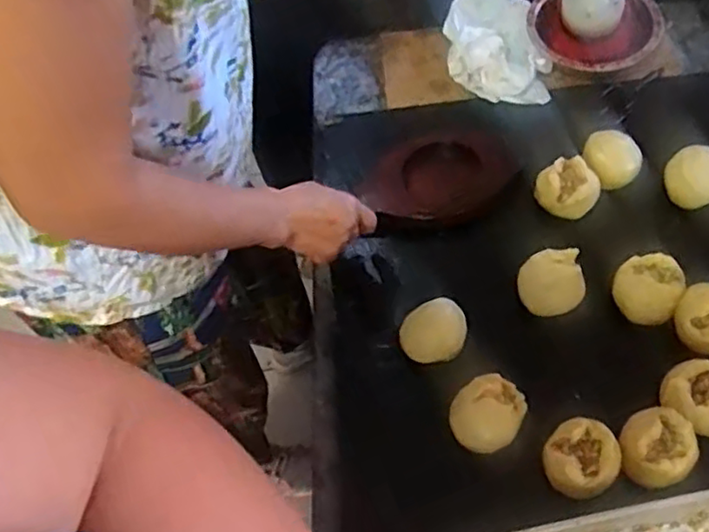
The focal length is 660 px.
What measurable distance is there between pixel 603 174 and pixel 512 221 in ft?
0.41

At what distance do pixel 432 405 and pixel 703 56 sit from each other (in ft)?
2.24

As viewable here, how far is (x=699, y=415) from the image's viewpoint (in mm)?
607

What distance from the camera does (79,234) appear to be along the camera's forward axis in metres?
0.55

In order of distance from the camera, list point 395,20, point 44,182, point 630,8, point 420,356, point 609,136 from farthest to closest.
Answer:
point 395,20 > point 630,8 > point 609,136 > point 420,356 > point 44,182

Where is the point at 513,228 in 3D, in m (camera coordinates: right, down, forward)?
(0.207, -0.047, 0.826)

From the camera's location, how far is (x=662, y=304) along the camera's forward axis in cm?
68.4

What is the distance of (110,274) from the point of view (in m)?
0.70

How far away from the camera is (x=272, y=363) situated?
1.56 metres

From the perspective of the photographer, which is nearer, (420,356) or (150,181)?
(150,181)

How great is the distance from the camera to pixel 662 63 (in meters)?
0.92

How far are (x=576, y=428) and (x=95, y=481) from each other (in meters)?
0.46

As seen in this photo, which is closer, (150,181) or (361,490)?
(150,181)

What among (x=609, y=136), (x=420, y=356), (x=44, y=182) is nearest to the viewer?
(x=44, y=182)

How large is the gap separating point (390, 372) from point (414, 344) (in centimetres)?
8.2

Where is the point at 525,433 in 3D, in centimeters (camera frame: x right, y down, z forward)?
(20.2, 19.6, 73.6)

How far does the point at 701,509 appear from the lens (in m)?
0.57

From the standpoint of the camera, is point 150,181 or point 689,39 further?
point 689,39

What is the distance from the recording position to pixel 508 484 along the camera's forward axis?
71.4 centimetres

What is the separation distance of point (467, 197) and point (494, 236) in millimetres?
62

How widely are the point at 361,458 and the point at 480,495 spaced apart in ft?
0.47

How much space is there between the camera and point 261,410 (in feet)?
3.53

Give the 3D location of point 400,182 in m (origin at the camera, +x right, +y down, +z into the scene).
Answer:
(0.066, -0.107, 0.882)
